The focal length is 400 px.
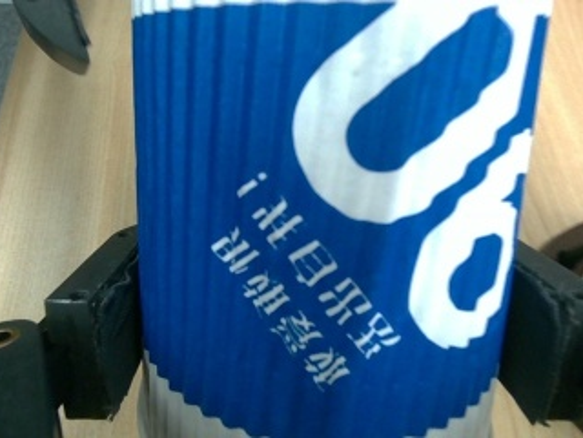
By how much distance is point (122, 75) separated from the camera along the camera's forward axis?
0.660 feet

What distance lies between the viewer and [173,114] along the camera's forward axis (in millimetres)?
53

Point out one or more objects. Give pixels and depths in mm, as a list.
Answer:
- ribbed sleeve (325, 208): 51 mm

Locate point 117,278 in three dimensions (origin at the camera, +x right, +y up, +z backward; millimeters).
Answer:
(-32, -11, -71)

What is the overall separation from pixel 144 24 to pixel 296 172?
3.0 centimetres

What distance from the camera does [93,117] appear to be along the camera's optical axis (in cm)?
18.7

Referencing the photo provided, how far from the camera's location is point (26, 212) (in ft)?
0.53

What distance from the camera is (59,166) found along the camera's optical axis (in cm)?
17.2

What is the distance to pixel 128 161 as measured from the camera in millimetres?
179

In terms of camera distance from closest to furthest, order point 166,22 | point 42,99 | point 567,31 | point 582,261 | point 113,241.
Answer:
1. point 166,22
2. point 113,241
3. point 582,261
4. point 42,99
5. point 567,31

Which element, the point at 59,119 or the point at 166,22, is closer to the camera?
the point at 166,22

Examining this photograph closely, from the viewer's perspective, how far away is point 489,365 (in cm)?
6.6

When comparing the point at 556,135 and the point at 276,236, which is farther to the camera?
the point at 556,135

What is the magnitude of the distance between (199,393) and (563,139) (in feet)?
0.80

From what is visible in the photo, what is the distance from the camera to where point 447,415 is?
2.49 inches

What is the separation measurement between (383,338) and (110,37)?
0.23 meters

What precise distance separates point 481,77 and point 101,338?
0.07 meters

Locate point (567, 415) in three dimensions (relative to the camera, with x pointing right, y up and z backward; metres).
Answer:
(0.048, -0.034, -0.071)
